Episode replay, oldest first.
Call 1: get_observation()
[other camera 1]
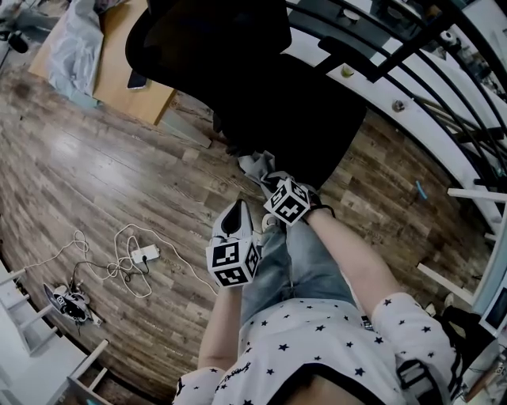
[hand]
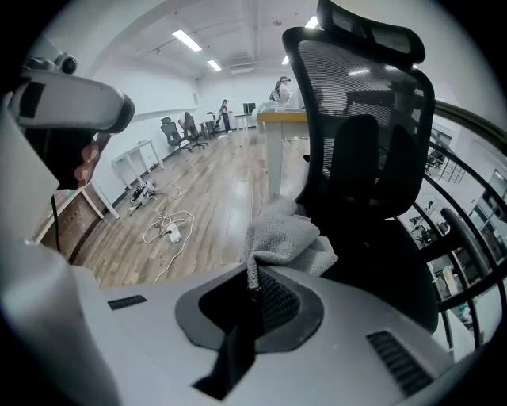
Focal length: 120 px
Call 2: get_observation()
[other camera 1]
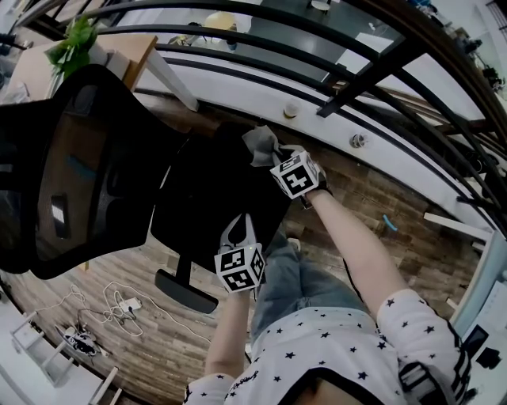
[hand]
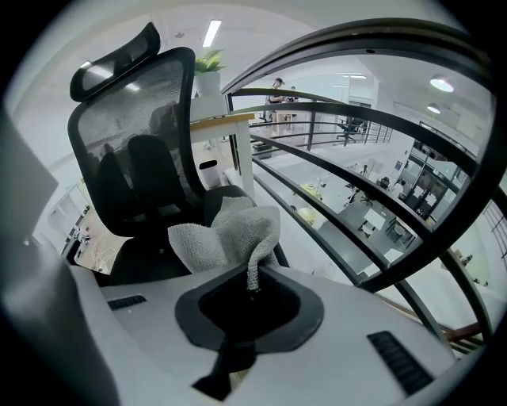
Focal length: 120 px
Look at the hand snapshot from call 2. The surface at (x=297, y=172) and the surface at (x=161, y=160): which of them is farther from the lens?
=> The surface at (x=297, y=172)
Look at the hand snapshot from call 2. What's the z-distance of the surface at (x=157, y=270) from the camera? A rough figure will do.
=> Around 0.3 m
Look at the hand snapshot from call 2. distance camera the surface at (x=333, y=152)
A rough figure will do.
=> Around 1.9 m
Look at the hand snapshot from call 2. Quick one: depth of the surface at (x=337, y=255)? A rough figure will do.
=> Around 0.5 m
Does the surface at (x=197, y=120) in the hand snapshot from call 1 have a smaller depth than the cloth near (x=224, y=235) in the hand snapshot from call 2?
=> No
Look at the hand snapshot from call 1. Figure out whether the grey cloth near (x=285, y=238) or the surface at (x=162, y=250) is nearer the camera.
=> The grey cloth near (x=285, y=238)
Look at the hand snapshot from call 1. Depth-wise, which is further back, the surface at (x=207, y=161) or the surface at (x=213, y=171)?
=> The surface at (x=207, y=161)
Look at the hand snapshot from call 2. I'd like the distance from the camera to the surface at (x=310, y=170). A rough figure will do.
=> Around 1.7 m
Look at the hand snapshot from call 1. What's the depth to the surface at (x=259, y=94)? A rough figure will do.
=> Around 3.7 m
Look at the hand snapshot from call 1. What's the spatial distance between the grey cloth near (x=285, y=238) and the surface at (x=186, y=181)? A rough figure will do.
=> Around 2.0 m
